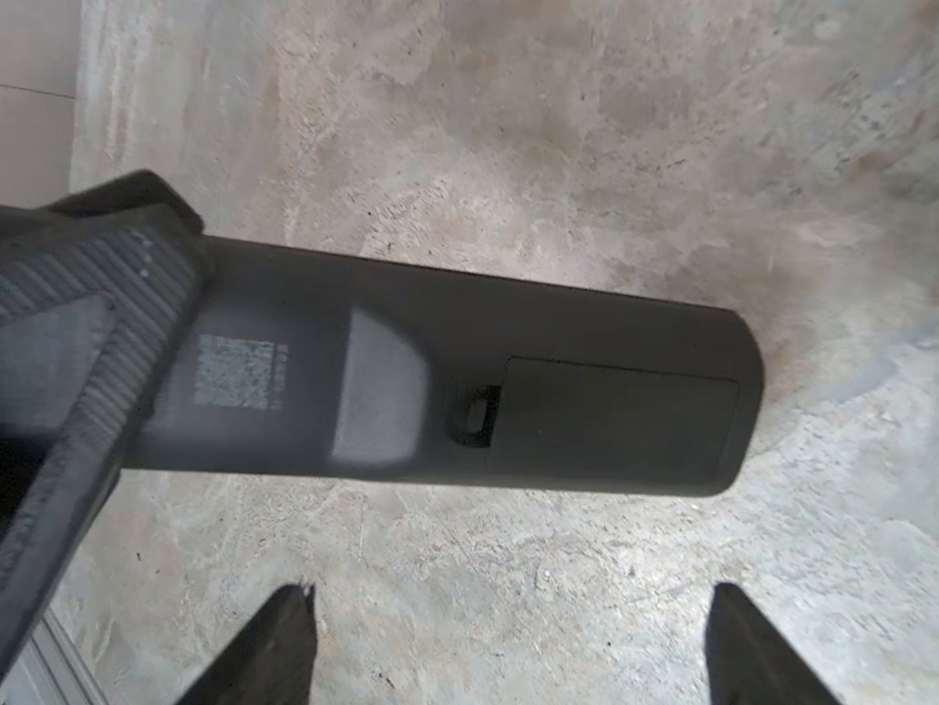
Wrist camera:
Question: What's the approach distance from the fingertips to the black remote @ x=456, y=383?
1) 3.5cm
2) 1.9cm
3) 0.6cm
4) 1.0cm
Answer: 1

